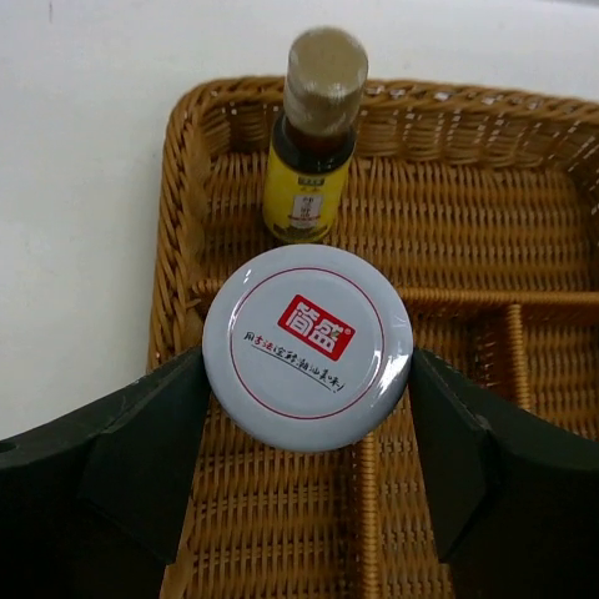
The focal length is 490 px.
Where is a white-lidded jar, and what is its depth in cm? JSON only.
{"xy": [310, 340], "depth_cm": 14.4}
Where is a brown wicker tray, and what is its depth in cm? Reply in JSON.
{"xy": [512, 209], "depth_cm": 33.3}
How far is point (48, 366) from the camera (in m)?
0.282
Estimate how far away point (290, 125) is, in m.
0.196
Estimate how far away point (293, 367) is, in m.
0.142
